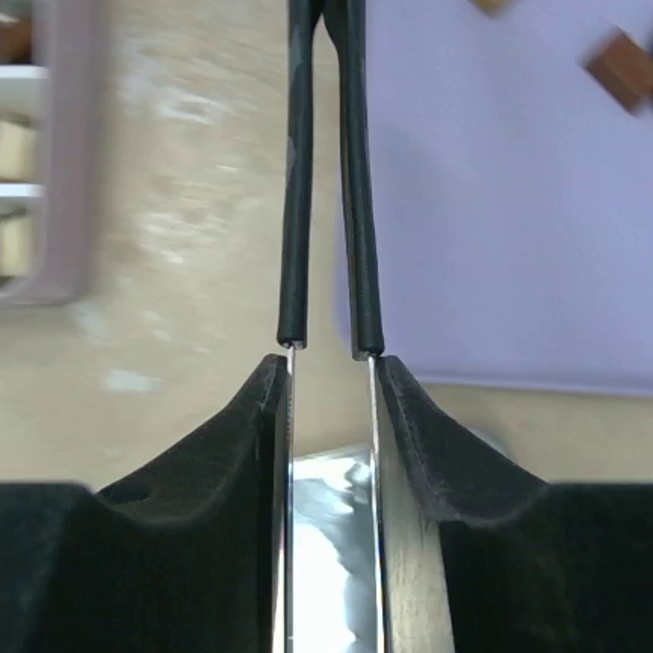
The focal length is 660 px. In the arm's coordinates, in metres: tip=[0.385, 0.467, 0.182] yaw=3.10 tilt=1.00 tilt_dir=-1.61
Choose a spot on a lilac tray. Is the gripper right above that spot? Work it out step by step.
Lilac tray: pixel (570, 286)
Going straight down, the gripper lands at: (338, 369)
Offset right in the image ≈ 0.111 m
Offset up in the image ≈ 0.039 m
Image right, in the arm's axes = (cos(yaw), sin(yaw)) = (cos(3.10), sin(3.10)) = (-0.999, 0.042)
Image up, in the arm's axes = (-sin(yaw), cos(yaw)) = (-0.042, -0.999)
Move = offset right × image right + offset up × image up = 0.111 × (-0.999, 0.042) + 0.039 × (-0.042, -0.999) = (-0.113, -0.034) m
New position = tip + move = (0.385, 0.467) + (-0.113, -0.034) = (0.272, 0.433) m
Distance to move = √((-0.113)² + (-0.034)²) = 0.118 m
Lined up (within 0.02 m)? 0.118 ≥ 0.02, so no
